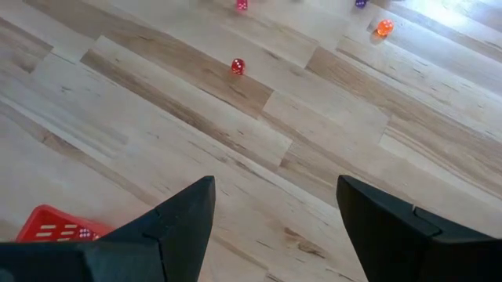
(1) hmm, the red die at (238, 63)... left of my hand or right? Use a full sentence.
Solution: With the gripper as reference, the red die at (238, 63) sits to the left.
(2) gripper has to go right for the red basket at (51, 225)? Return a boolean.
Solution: False
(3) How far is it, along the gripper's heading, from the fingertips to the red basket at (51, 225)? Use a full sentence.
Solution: Looking down the gripper's axis, the fingertips are behind the red basket at (51, 225) by 95 millimetres.
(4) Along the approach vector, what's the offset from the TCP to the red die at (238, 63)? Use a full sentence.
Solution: Projected onto the approach axis, the distance from the fingertips to the red die at (238, 63) comes to 223 millimetres.
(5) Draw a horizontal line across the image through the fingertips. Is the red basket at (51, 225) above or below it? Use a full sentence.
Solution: In the image, the red basket at (51, 225) is below the fingertips.
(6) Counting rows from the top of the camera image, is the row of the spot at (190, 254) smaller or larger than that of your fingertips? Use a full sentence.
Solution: The row number is larger for the spot at (190, 254).
